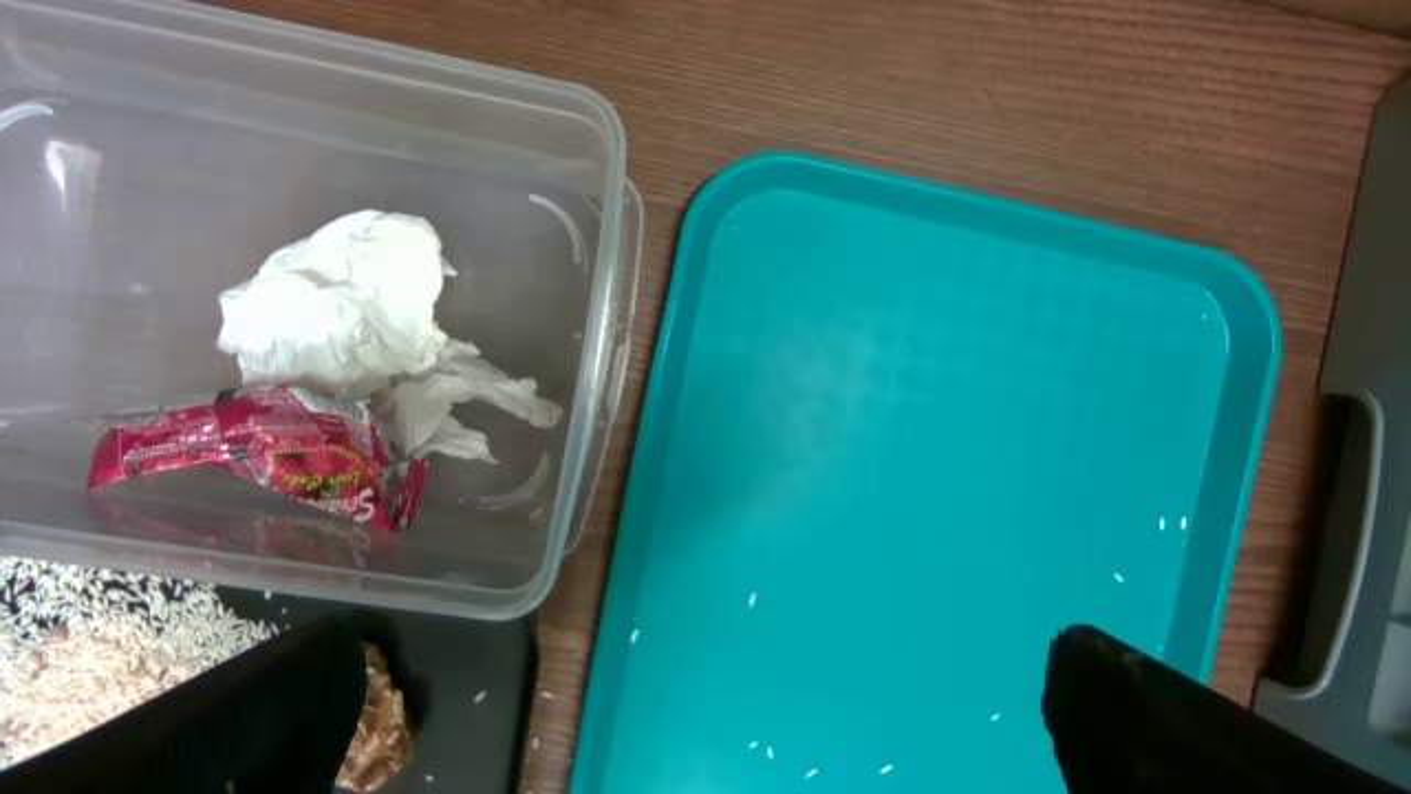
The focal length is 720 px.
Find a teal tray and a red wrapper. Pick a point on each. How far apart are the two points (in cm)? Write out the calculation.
Teal tray: pixel (962, 387), depth: about 35.8 cm
Red wrapper: pixel (292, 440), depth: about 28.6 cm
Offset in the image plane: about 29.5 cm
Depth offset = 35.8 - 28.6 = 7.2 cm
Distance = sqrt(offset in the image plane^2 + depth offset^2) = sqrt(29.5^2 + 7.2^2) = 30.4 cm
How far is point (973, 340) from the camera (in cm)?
35.7
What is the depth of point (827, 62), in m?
0.349
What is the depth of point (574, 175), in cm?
33.3
